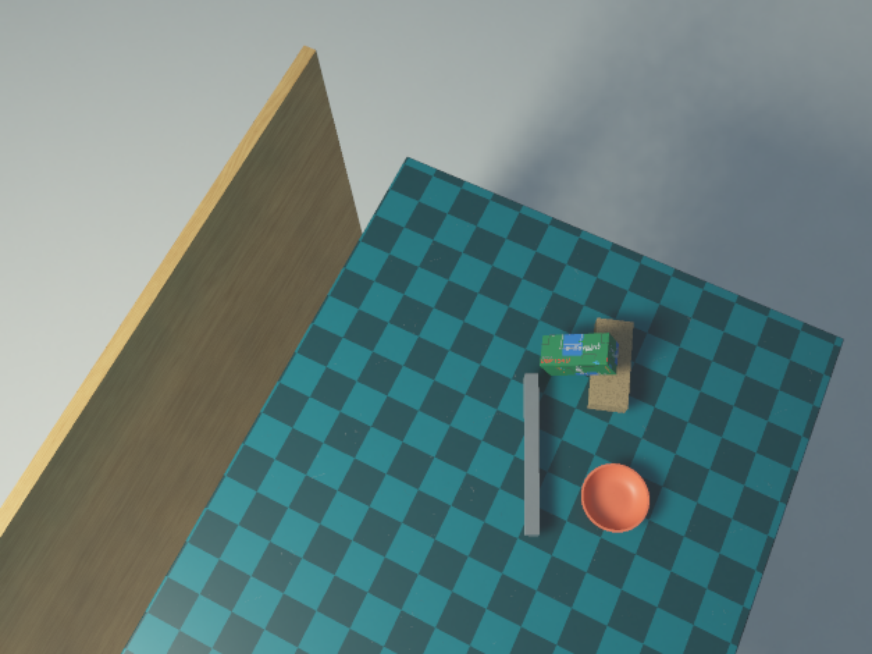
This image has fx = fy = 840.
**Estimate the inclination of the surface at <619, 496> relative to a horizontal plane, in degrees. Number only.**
0

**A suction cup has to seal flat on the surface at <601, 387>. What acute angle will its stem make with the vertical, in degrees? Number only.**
0

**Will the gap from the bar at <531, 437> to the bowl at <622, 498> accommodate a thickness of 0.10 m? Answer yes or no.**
no

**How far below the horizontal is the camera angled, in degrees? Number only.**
70

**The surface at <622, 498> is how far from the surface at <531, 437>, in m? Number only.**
0.15

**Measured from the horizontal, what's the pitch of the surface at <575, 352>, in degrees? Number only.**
26

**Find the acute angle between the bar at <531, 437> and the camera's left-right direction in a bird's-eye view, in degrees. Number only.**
88

